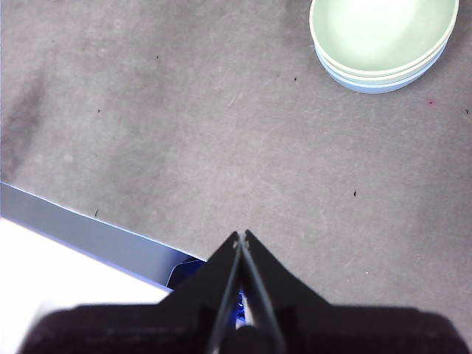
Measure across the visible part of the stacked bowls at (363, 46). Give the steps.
Actual size ~ 12.1 cm
Endpoints: (314, 46), (445, 46)
Size in the image = 445 - 314 = 131 px
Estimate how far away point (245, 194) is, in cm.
41.2
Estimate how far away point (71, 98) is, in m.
0.523
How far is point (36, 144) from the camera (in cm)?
52.4
